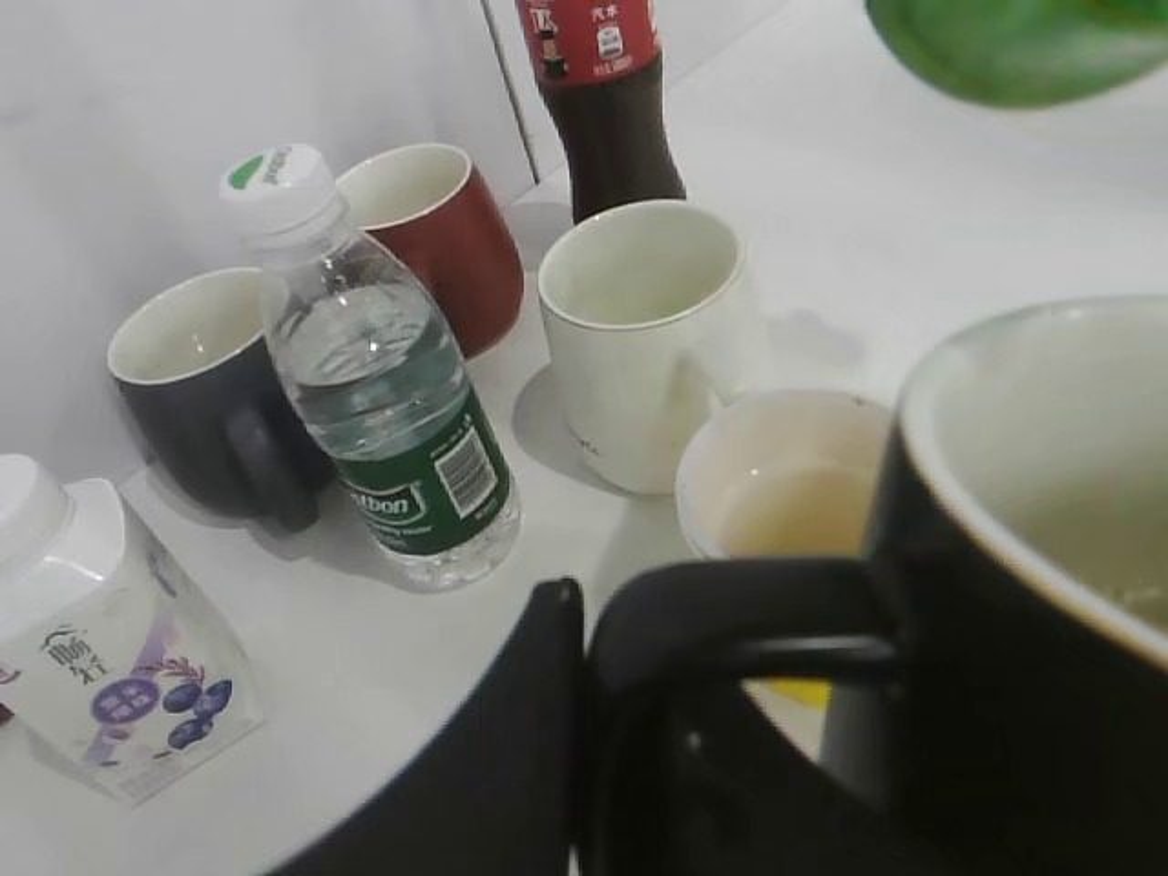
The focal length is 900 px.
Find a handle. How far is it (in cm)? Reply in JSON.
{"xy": [281, 491], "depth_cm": 35.0}
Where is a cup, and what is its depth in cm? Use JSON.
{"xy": [460, 263], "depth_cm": 43.0}
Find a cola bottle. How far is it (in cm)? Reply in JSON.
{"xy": [594, 46], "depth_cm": 39.0}
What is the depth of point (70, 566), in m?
0.265
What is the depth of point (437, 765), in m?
0.074
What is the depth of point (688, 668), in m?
0.088
